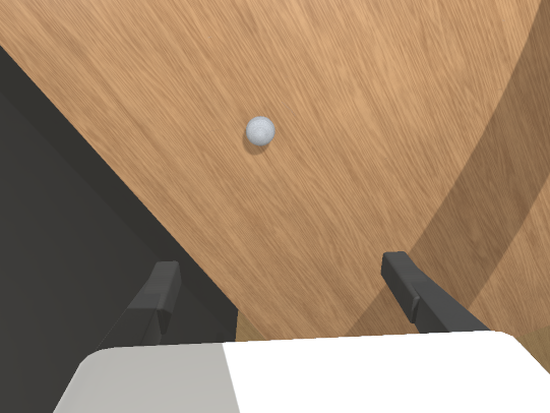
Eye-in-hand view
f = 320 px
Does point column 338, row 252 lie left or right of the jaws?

From what I can see, right.

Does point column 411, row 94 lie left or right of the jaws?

From what I can see, right.

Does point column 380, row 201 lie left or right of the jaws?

From what I can see, right.

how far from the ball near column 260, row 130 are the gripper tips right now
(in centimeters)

The fingertips are 30.1 centimeters from the ball near column 260, row 130.

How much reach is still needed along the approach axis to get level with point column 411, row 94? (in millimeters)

330 millimeters or so.

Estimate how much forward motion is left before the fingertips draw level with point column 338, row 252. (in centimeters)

About 34.6 centimeters, forward only.

